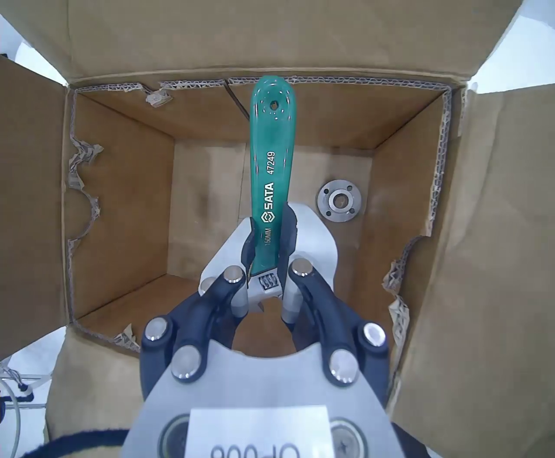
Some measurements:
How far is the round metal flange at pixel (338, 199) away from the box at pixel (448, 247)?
About 6.3 in apart.
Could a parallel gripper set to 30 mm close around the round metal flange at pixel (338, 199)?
Nope
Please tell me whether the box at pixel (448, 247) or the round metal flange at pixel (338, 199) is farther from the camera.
The round metal flange is the farther one.
